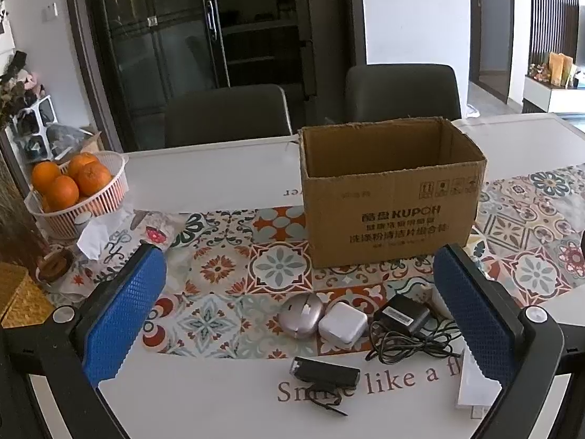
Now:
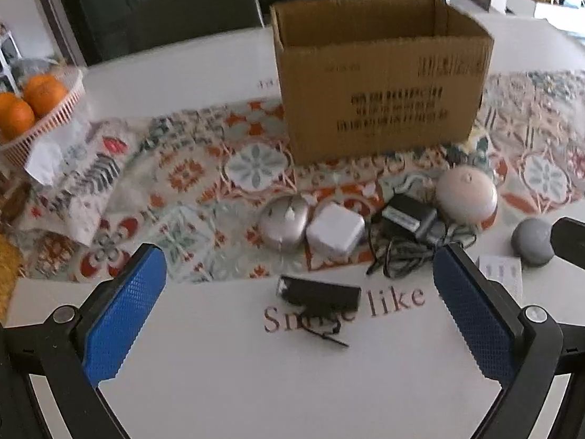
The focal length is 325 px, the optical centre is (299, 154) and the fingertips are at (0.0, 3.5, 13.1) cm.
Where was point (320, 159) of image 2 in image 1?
[334, 265]
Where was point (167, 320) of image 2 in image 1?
[193, 385]
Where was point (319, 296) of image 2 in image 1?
[325, 375]
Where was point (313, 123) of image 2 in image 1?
[330, 236]
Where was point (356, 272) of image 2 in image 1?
[357, 358]
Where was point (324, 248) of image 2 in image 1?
[332, 337]
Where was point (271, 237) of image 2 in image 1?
[289, 327]
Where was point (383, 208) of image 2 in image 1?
[384, 307]
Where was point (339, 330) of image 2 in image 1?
[340, 402]
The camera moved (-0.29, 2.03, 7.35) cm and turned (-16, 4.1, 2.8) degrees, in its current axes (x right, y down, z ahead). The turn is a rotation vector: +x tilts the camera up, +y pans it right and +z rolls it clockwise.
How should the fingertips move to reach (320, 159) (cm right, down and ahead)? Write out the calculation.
Same point in image 1: (334, 265)
Lens distortion: too large to triangulate
Depth ≈ 38.5 cm
Right of the camera = (x - centre x) × depth / focal length = (320 - 299) × 38.5 / 325 = 2.5 cm
Down from the camera = (y - centre y) × depth / focal length = (159 - 154) × 38.5 / 325 = 0.6 cm
Offset = (right, down, depth) - fingertips = (2.5, 0.6, 38.5) - (0.0, 3.5, 13.1) = (2.5, -2.9, 25.4) cm
Would the fingertips close on that exact spot? no
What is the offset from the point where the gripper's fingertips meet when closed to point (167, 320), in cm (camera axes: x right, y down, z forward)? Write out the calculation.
Same point in image 1: (193, 385)
Lens distortion: too large to triangulate
Depth ≈ 26.7 cm
Right of the camera ≈ -12.8 cm
Down from the camera ≈ 16.1 cm
Offset = (right, down, depth) - fingertips = (-12.8, 16.1, 26.7) - (0.0, 3.5, 13.1) = (-12.8, 12.6, 13.6) cm
Would the fingertips close on that exact spot? no
